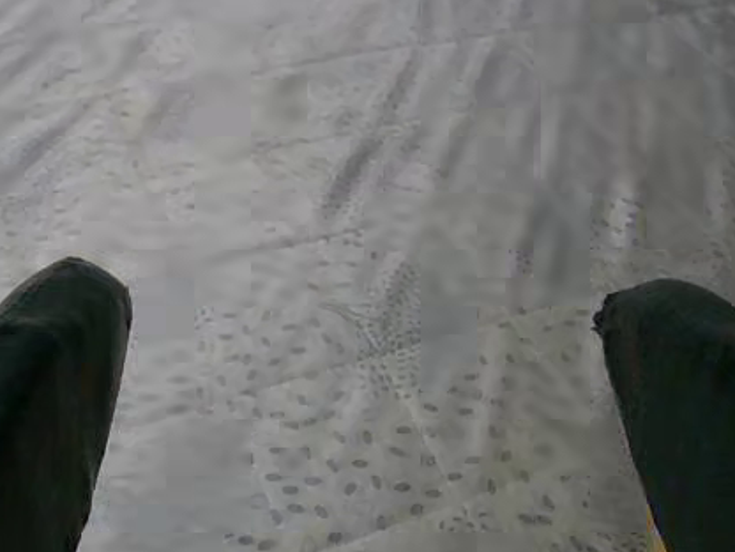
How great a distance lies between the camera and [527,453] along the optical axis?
0.434m

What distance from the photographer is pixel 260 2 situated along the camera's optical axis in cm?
68.5

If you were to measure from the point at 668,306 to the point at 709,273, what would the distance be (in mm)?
511

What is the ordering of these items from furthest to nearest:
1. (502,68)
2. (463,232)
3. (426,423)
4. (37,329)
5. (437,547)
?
(502,68), (463,232), (426,423), (437,547), (37,329)

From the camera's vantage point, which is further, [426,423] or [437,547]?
[426,423]

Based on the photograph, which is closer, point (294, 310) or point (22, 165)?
point (294, 310)

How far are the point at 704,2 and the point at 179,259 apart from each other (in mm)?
652

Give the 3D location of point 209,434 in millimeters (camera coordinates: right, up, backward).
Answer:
(-92, -91, -409)

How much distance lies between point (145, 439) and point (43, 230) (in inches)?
7.01

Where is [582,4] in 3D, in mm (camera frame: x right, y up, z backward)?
(221, 282, -765)

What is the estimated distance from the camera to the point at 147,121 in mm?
561

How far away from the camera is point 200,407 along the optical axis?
41.8cm

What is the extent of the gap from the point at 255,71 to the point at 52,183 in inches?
8.04

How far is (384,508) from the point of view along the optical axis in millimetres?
399

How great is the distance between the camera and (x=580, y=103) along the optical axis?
0.658m

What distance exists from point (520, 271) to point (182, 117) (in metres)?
0.290

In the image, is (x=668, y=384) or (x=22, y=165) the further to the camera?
(x=22, y=165)

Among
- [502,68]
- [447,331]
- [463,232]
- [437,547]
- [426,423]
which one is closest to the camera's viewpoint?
[437,547]

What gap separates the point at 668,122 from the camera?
0.662 meters

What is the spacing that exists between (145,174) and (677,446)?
1.613 ft

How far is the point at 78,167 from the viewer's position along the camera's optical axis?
523 mm

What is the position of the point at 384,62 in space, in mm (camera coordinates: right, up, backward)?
(14, 192, -651)

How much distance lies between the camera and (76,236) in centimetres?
48.3
